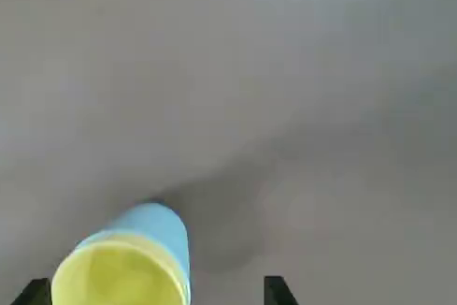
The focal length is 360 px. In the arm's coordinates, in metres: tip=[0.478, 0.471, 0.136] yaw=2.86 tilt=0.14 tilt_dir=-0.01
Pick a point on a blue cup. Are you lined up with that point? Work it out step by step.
Blue cup: at (162, 224)
Going straight down, the gripper lands at: (193, 195)
Gap right in the picture ≈ -0.015 m
Gap up in the picture ≈ -0.004 m
Picture right, in the arm's axes = (cos(yaw), sin(yaw)) = (cos(2.86), sin(2.86)) = (-0.961, 0.278)
Picture up, in the arm's axes = (-sin(yaw), cos(yaw)) = (-0.278, -0.961)
Move = gap right * picture right + gap up * picture up = -0.015 * (-0.961, 0.278) + (-0.004) * (-0.278, -0.961) = (0.016, 0.000) m
Goal = tip + move = (0.478, 0.471) + (0.016, 0.000) = (0.494, 0.471) m
Length of the move = sqrt(0.016^2 + 0.000^2) = 0.016 m
Lined up (within 0.02 m)? 0.016 < 0.02, so yes
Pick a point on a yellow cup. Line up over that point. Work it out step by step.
Yellow cup: at (121, 304)
Going straight down, the gripper lands at: (193, 195)
Gap right in the picture ≈ -0.033 m
Gap up in the picture ≈ -0.043 m
Picture right, in the arm's axes = (cos(yaw), sin(yaw)) = (cos(2.86), sin(2.86)) = (-0.961, 0.278)
Picture up, in the arm's axes = (-sin(yaw), cos(yaw)) = (-0.278, -0.961)
Move = gap right * picture right + gap up * picture up = -0.033 * (-0.961, 0.278) + (-0.043) * (-0.278, -0.961) = (0.044, 0.032) m
Goal = tip + move = (0.478, 0.471) + (0.044, 0.032) = (0.522, 0.503) m
Length of the move = sqrt(0.044^2 + 0.032^2) = 0.054 m
Already lined up (within 0.02 m)? 0.054 >= 0.02, so no
